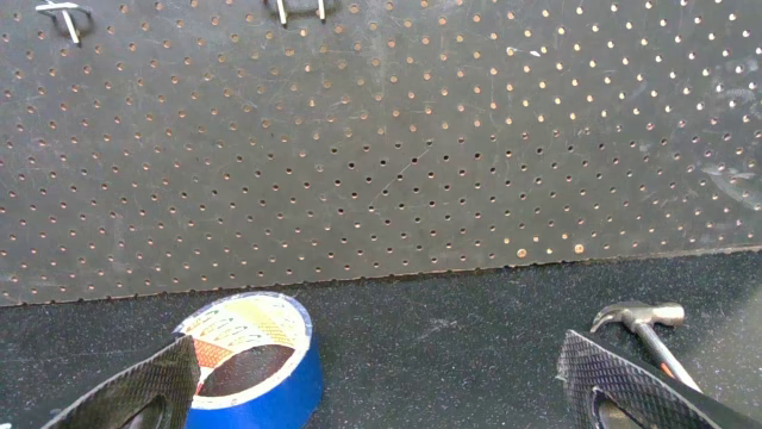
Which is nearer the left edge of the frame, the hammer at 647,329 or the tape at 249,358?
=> The tape.
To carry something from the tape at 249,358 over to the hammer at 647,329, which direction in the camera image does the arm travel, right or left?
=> Right.
